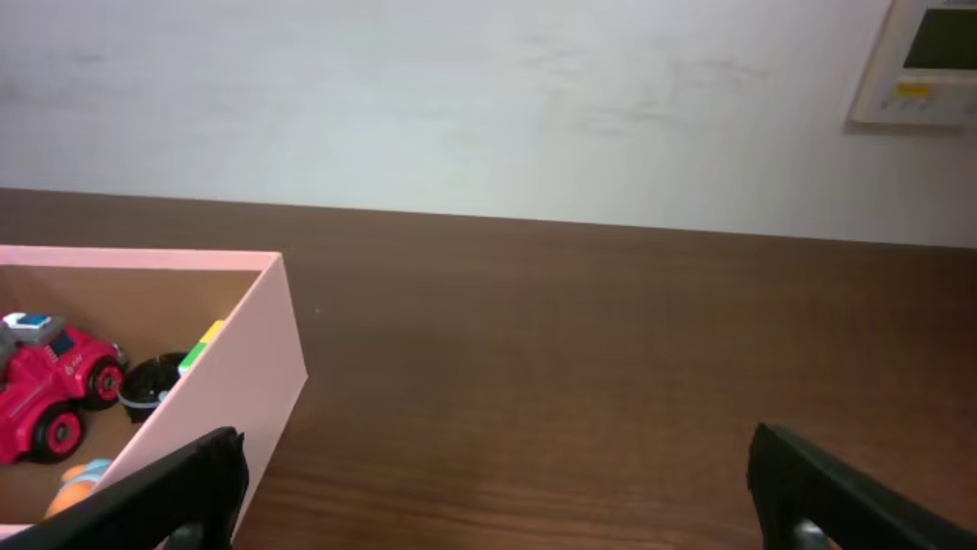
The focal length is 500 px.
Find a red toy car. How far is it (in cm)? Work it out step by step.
Pixel: (63, 365)
Opposite edges: (63, 320), (63, 459)
Size in the image = 459 − 320 = 139 px
True size ≈ 8.3 cm
Distance = focal length × true size ÷ size in the image = 500 × 8.3 ÷ 139 = 29.9 cm
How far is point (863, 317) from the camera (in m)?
0.45
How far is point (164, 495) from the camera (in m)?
0.07
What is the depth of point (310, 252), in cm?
52.9
